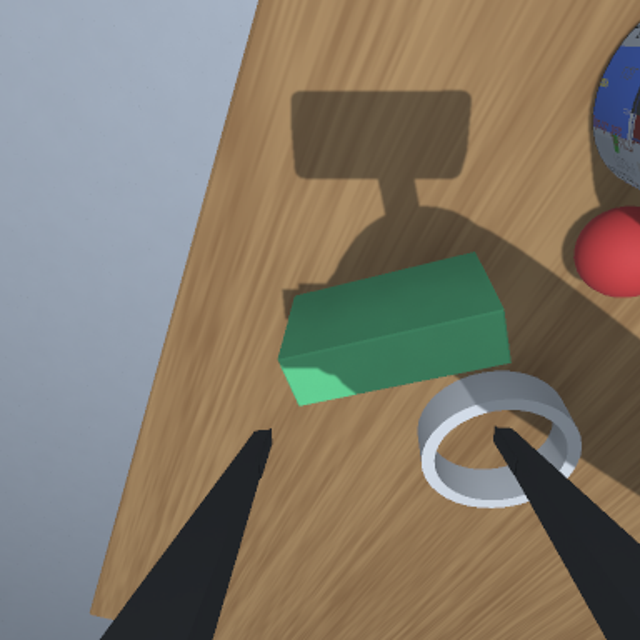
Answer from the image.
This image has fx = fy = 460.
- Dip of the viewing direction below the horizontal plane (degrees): 58 deg
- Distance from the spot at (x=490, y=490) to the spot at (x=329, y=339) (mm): 172 millimeters
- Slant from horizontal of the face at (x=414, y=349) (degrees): 0 deg
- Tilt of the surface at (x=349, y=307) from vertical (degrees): 0 deg
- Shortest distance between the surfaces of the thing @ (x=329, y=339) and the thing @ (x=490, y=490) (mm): 49 millimeters
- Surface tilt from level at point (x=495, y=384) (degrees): 90 deg
